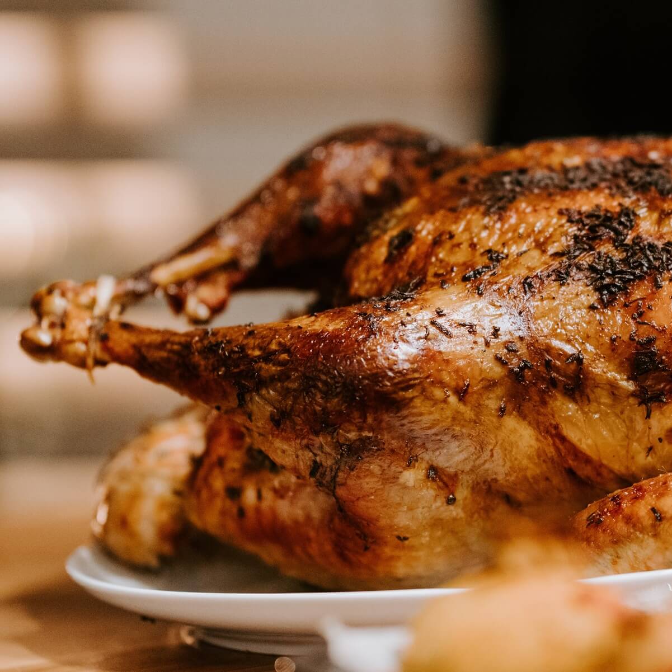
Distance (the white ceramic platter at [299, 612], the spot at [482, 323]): 12.3 cm
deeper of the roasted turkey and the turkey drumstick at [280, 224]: the turkey drumstick
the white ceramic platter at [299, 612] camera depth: 51.4 cm
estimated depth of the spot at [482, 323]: 55.0 cm
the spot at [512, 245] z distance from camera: 57.5 cm
